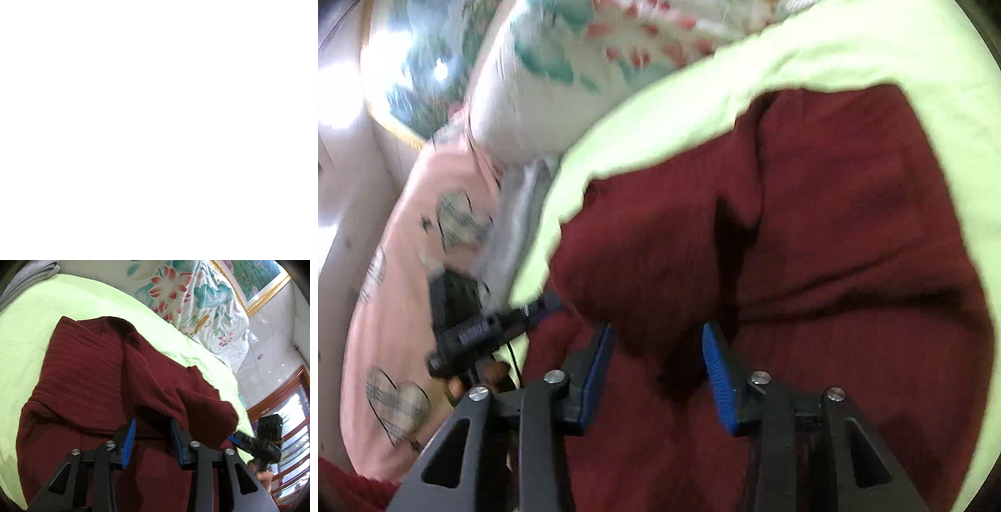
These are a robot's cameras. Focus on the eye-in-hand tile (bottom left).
Which is closer: the dark red knitted garment seen at (87, 383), the floral quilt seen at (194, 298)?
=> The dark red knitted garment.
Let me know the depth of the spot at pixel (188, 398).
=> 5.5 inches.
Length of the straight line joining the floral quilt seen at (194, 298) and the dark red knitted garment seen at (87, 383)?
=> 19.1 inches.
How much deeper does the spot at pixel (173, 369) sit in the image than the spot at pixel (127, 480)?
=> 6.8 inches.
Please tell me the depth of the spot at pixel (167, 314) as seen from the camera.
=> 15.7 inches.
Is the separation between the spot at pixel (68, 449) and the camera under 7 inches?
=> Yes.
which of the spot at pixel (98, 440) and the spot at pixel (223, 437) does the camera see from farther away
=> The spot at pixel (223, 437).
